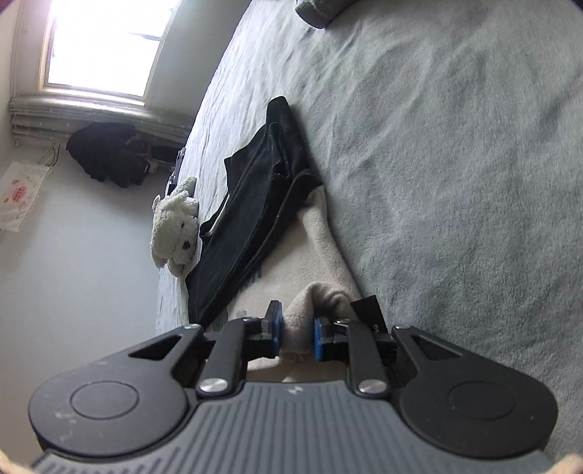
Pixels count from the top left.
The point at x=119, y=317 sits 1706 millimetres from the camera.
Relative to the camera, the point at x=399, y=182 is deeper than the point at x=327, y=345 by 43 millimetres.
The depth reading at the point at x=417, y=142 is 125 millimetres.
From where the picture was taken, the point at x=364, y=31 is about 171 millimetres away.
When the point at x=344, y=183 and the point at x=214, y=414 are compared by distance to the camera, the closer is the point at x=214, y=414.
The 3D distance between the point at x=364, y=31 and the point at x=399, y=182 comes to 150 millimetres.
